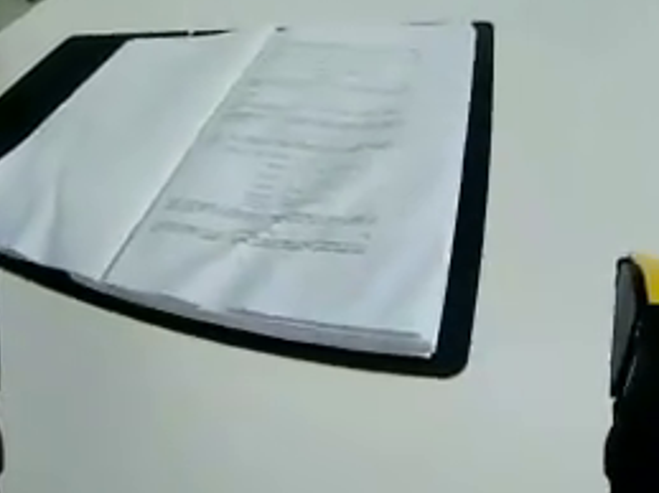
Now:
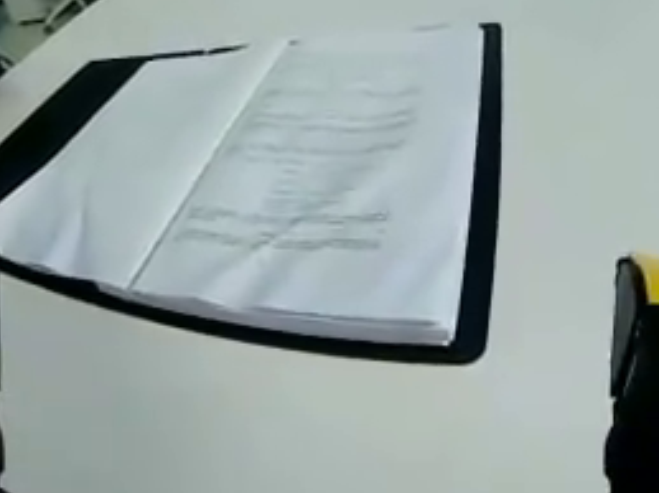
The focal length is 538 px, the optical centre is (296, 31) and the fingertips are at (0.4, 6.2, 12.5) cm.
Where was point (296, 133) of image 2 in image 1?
[280, 125]
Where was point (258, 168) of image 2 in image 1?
[239, 160]
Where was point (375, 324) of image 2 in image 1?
[356, 332]
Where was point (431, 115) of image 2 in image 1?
[419, 115]
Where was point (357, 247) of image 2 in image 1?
[340, 250]
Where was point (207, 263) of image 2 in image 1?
[184, 257]
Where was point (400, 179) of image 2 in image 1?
[387, 180]
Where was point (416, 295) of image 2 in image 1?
[399, 304]
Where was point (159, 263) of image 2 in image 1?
[133, 254]
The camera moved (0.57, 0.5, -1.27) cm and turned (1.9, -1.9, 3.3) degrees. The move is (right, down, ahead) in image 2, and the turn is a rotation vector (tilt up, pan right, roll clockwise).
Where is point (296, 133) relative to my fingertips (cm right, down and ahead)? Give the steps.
In image 1: (280, 125)
Lens distortion: small
Without the rotation = (280, 125) rotated by (-1.9, 1.9, -3.3) degrees = (304, 144)
Parallax in y = 144 - 133 = 11 px
Pixels from centre = 144 - 31 = 113 px
Depth = (focal length · move down - pixels from centre · move ahead) / parallax = (538 · 0.5 - 113 · (-1.27)) / 11 = (269 - (-143.51)) / 11 = 412.51 / 11 = 37.5 cm
Right of the camera = (x - centre x) · depth / focal length = (296 - 296) · 37.5 / 538 = 0.0 cm
Down from the camera = (y - centre y) · depth / focal length = (133 - 31) · 37.5 / 538 = 7.1 cm
From the fingertips = (right, down, depth) - fingertips = (0.0, 7.1, 37.5) - (0.4, 6.2, 12.5) = (-0.4, 0.9, 25.0) cm
Between the fingers? no
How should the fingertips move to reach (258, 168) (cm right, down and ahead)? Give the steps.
In image 1: (239, 160)
Lens distortion: small
Without the rotation = (239, 160) rotated by (-1.9, 1.9, -3.3) degrees = (265, 181)
Parallax in y = 181 - 168 = 13 px
Pixels from centre = 181 - 31 = 150 px
Depth = (focal length · move down - pixels from centre · move ahead) / parallax = (538 · 0.5 - 150 · (-1.27)) / 13 = (269 - (-190.5)) / 13 = 459.5 / 13 = 35.3 cm
Right of the camera ≈ -2.6 cm
Down from the camera ≈ 9.3 cm
From the fingertips = (right, down, depth) - fingertips = (-2.6, 9.3, 35.3) - (0.4, 6.2, 12.5) = (-3.0, 3.1, 22.8) cm
Between the fingers? no
